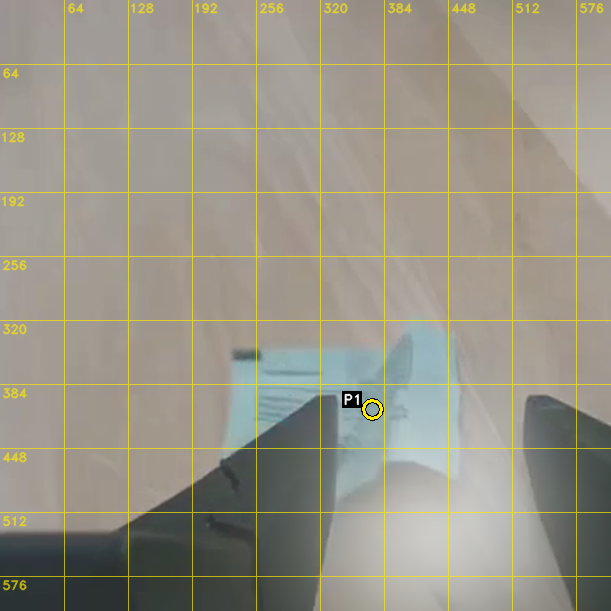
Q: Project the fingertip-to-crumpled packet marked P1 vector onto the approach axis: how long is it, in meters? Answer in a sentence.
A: Counting only the direction the gripper points, the crumpled packet marked P1 is ahead of the jaw tips by 0.007 m.
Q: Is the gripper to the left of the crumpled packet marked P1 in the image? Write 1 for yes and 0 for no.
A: 0
